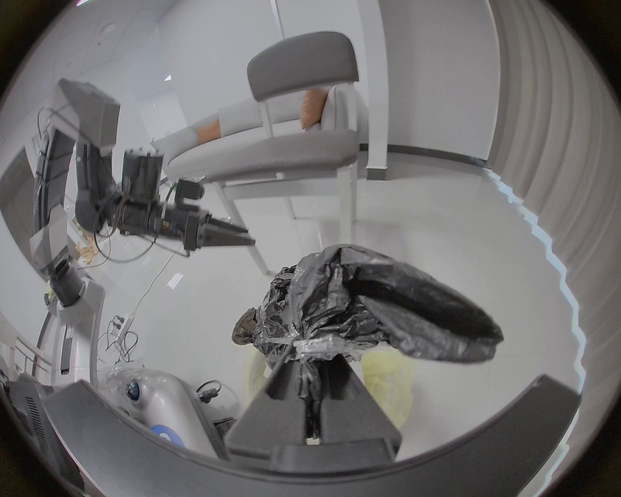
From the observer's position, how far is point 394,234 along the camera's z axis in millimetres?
723

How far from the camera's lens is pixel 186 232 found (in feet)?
0.654

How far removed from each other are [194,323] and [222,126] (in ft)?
6.858

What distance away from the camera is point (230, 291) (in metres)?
0.650

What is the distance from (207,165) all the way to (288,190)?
5.448ft

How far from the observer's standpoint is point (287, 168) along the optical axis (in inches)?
12.14

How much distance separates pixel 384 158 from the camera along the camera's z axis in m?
0.984

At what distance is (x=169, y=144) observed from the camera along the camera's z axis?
5.169ft

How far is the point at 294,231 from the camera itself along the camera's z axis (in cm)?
84.6

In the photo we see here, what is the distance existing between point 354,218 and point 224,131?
1.900 m

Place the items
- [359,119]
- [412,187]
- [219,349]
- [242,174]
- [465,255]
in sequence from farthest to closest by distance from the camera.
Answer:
[359,119] → [412,187] → [465,255] → [219,349] → [242,174]

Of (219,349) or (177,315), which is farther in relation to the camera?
(177,315)

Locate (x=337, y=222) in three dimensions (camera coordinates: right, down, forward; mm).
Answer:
(135, -136, 846)

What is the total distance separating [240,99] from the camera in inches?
56.91

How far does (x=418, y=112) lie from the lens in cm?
110.7

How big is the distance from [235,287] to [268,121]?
27.42 inches

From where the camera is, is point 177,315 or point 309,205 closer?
point 177,315

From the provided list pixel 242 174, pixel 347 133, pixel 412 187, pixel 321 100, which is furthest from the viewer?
pixel 412 187

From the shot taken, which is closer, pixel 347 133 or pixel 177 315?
pixel 347 133

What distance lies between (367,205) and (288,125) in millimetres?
813

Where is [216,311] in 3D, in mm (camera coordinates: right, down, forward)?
(-372, 245, 591)

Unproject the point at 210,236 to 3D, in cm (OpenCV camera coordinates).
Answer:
(-13.7, -1.7, 20.7)

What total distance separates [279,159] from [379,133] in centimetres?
92.9
